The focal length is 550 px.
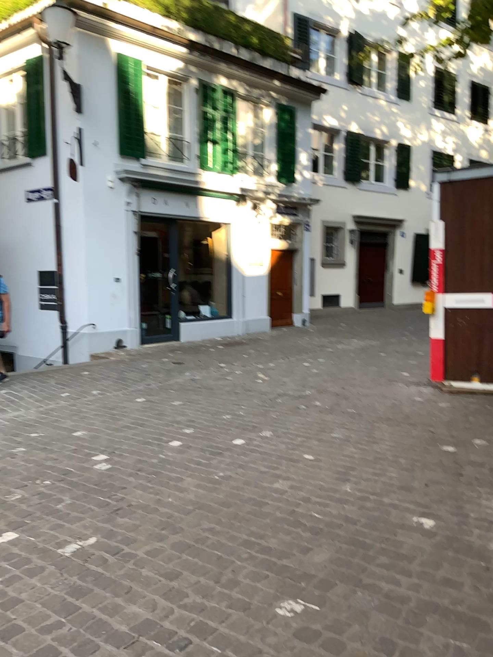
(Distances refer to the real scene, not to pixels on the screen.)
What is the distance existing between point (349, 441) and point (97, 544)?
2.20m

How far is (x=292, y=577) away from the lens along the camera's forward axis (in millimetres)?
2369

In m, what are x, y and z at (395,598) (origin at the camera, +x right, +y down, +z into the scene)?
(0.60, 1.12, 2.21)

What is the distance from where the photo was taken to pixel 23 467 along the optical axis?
3928 mm

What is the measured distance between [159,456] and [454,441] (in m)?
2.27

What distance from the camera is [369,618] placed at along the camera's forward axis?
209cm

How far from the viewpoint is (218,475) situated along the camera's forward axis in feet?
12.0

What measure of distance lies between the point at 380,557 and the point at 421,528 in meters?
0.39

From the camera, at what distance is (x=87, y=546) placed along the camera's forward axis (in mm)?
2676

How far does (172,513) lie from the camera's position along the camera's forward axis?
3057mm

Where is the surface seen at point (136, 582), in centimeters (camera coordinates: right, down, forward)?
(-47, 112, 235)

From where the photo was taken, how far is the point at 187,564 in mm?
2488

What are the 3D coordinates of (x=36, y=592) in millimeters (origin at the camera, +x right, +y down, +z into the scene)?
(-875, 1136, 2287)

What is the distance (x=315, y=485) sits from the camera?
135 inches

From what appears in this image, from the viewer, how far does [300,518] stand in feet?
9.69
